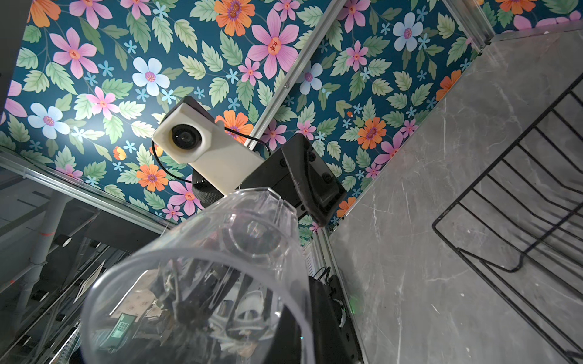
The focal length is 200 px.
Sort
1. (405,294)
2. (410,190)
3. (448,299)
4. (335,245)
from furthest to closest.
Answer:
(335,245) → (410,190) → (405,294) → (448,299)

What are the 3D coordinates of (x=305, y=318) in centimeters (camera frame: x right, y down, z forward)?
(0.2, 4.7, 7.2)

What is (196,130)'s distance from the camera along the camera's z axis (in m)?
0.16

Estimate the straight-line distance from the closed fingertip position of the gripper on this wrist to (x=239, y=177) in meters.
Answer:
0.12

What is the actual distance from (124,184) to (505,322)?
97.4 cm

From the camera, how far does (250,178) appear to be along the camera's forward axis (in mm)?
175

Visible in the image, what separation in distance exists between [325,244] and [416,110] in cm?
50.0

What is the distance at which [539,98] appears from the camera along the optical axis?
0.38m

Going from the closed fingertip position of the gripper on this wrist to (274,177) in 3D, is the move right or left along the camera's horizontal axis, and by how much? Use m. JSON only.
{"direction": "left", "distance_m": 0.023}

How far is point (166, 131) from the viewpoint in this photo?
0.15m

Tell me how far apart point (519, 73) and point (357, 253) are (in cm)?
53.1

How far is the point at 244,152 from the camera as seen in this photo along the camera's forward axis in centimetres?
18.4

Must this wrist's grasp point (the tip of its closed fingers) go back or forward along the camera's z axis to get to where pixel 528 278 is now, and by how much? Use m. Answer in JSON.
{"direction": "forward", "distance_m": 0.192}

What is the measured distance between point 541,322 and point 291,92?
2.070 ft

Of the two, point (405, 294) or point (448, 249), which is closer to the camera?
point (448, 249)

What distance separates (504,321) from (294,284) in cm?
38.5

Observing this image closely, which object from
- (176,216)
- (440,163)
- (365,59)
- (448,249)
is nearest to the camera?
(448,249)

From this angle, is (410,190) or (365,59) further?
(365,59)

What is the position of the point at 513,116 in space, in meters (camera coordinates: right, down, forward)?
(0.423, -0.114, 0.406)

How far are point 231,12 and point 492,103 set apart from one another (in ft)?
2.13

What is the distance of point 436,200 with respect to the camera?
1.501ft

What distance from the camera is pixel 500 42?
20.37 inches

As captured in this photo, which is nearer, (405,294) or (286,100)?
(405,294)

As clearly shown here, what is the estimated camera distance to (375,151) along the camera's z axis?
69.4 centimetres

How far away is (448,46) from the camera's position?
0.58 meters

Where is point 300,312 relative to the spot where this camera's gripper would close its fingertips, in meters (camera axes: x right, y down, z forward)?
(-0.001, -0.004, -0.020)

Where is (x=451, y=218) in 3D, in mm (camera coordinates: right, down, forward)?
(304, 78, 411)
